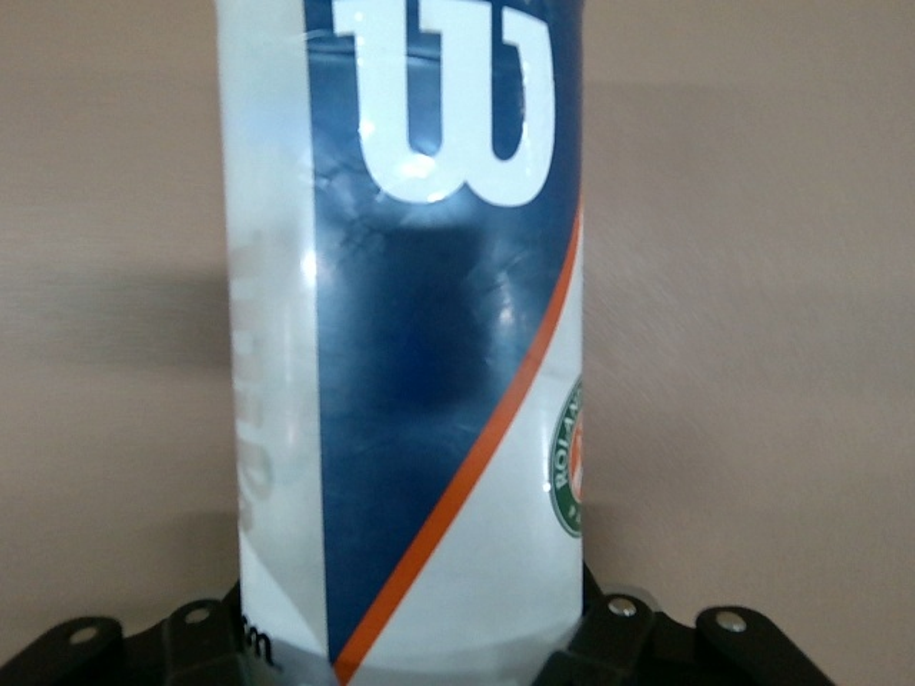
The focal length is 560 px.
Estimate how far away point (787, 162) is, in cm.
16.3
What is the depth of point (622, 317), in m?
0.165
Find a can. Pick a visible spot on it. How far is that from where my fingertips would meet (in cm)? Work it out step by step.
Where the fingertips would meet: at (424, 546), depth ≈ 16.4 cm
Can: at (402, 135), depth ≈ 8.7 cm
Forward = object depth - fingertip depth = 8.7 - 16.4 = -7.7 cm
Right of the fingertips ≈ 0.2 cm
Down from the fingertips ≈ -9.3 cm
Straight-line distance = √(forward² + right² + down²) = √((-7.7)² + 0.2² + (-9.3)²) = 12.1 cm
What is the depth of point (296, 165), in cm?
8.8
